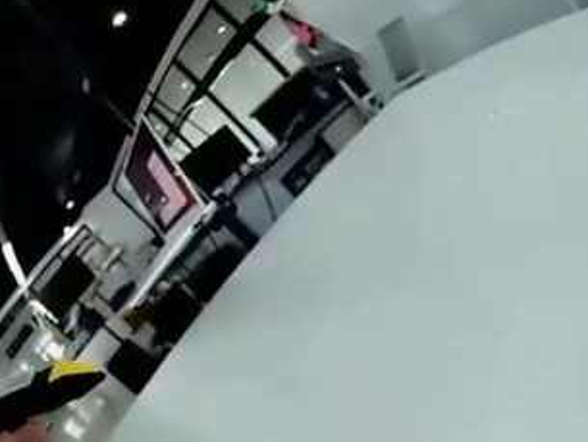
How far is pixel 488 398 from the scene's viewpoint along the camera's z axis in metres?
0.16

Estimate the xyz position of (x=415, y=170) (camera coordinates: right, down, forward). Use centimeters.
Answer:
(14.8, -6.7, 49.0)

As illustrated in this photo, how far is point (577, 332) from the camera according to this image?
14.7 centimetres

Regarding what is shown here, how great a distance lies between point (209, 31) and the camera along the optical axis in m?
3.74

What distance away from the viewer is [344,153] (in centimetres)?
93.3

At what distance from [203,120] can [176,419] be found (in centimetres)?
437.9

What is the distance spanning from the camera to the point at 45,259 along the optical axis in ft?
15.61

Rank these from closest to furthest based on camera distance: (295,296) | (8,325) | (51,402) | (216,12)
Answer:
(51,402), (295,296), (216,12), (8,325)

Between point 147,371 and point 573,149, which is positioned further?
point 147,371

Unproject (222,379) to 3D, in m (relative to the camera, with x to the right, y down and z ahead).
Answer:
(-0.074, 0.158, 0.387)

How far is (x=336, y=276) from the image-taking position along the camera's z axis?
0.39 m

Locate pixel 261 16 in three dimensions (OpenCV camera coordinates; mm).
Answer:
(-305, -1906, 3404)

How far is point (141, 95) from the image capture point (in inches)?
166.18

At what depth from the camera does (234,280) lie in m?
0.69

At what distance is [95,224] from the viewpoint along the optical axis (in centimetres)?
515.4

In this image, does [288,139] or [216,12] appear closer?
[288,139]

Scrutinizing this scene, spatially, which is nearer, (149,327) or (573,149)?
(573,149)

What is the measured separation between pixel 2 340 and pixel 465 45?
18.919ft

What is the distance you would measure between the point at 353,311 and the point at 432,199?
0.482 ft

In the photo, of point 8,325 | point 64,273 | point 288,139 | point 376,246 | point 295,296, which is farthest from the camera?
point 8,325

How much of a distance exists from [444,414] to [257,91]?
400.6cm

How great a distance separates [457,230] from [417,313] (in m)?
0.09

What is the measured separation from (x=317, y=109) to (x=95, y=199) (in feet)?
12.70
